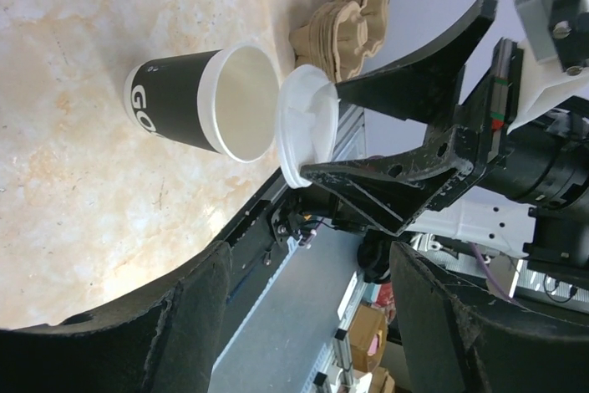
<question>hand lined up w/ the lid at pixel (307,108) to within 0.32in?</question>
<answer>nope</answer>
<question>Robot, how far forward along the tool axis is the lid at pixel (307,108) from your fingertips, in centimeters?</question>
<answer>about 12.4cm</answer>
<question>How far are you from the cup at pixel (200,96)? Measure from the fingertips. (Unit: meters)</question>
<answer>about 0.151m</answer>
